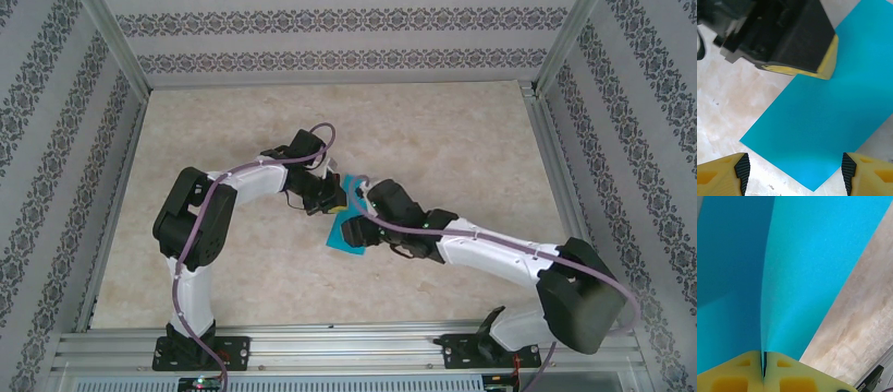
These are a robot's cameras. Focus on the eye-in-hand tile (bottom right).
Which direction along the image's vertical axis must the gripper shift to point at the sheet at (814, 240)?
Go up.

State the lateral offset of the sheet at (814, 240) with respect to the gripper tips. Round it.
I'd say 0.03 m to the right.

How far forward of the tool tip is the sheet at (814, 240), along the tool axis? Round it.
The sheet at (814, 240) is 0.07 m ahead.

